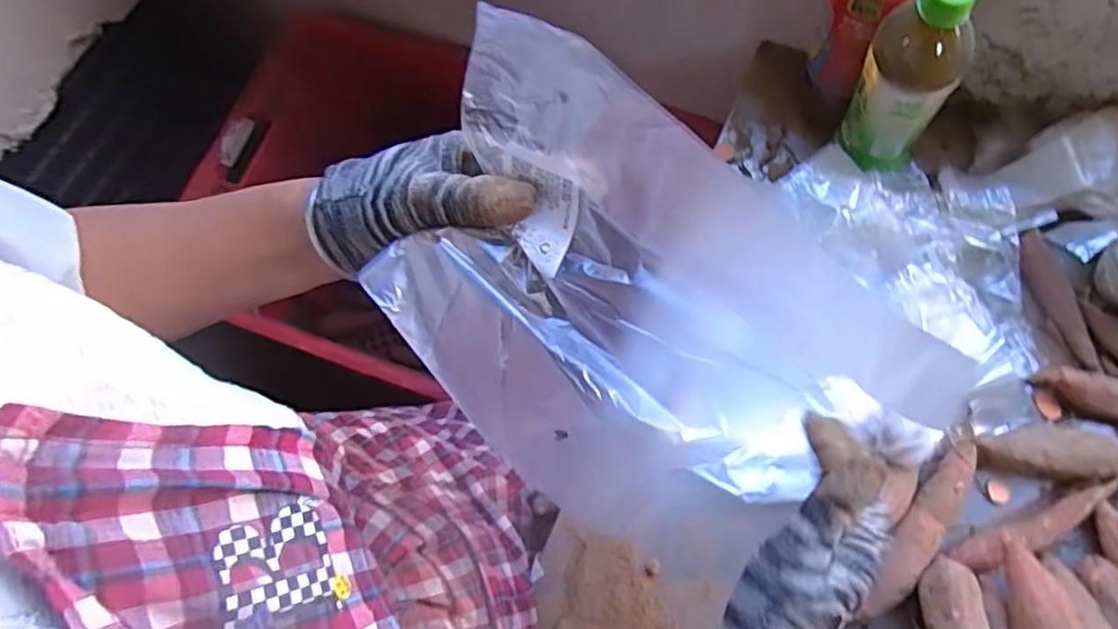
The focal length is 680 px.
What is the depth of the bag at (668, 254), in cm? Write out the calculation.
Edges: (474, 26), (963, 413)
Actual size ≈ 30.0 cm
Size in the image = √((963 − 474)² + (413 − 26)²) = 624 px
Depth = focal length × actual size / size in the image = 680 × 30.0 / 624 = 32.7 cm
